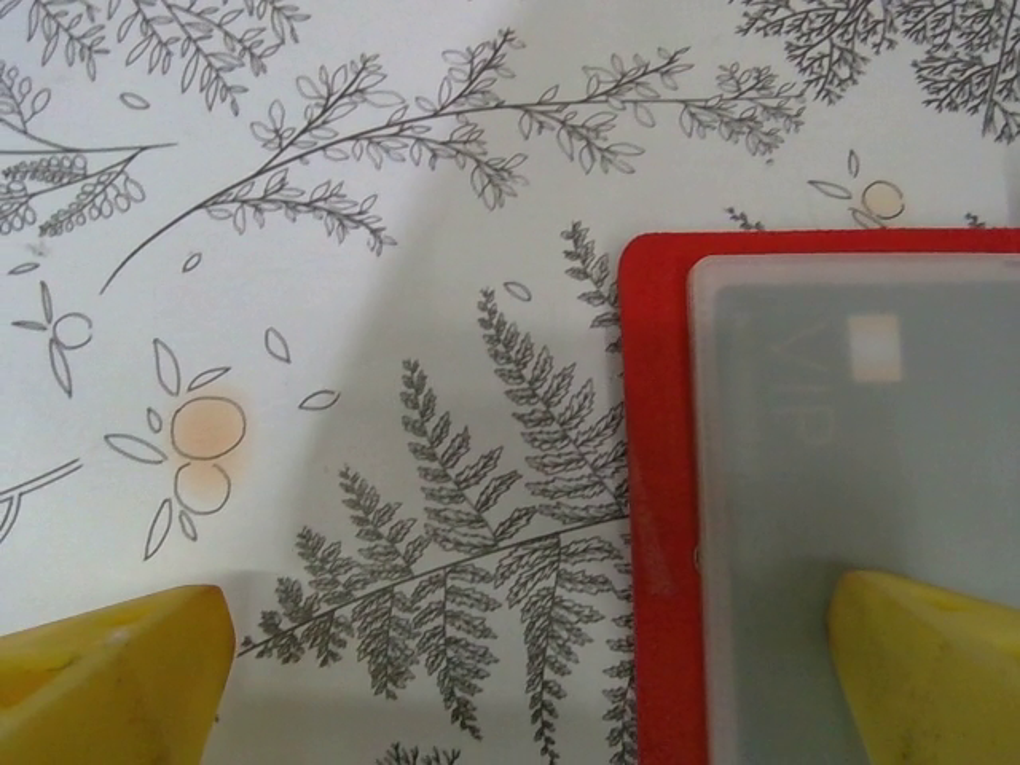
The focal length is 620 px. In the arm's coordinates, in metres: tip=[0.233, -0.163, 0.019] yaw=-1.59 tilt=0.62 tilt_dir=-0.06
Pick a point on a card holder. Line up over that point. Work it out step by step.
Card holder: pixel (654, 480)
Going straight down, the gripper lands at: (525, 601)
Gap right in the image ~ 0.022 m
Gap up in the image ~ 0.019 m
Image right, in the arm's axes = (cos(yaw), sin(yaw)) = (cos(-1.59), sin(-1.59)) = (-0.019, -1.000)
Image up, in the arm's axes = (-sin(yaw), cos(yaw)) = (1.000, -0.019)
Move = gap right * image right + gap up * image up = 0.022 * (-0.019, -1.000) + 0.019 * (1.000, -0.019) = (0.019, -0.022) m
Target = tip + move = (0.233, -0.163) + (0.019, -0.022) = (0.252, -0.185) m
Distance to move = sqrt(0.019**2 + (-0.022)**2) = 0.029 m
Already lined up (within 0.02 m)? 0.029 >= 0.02, so no
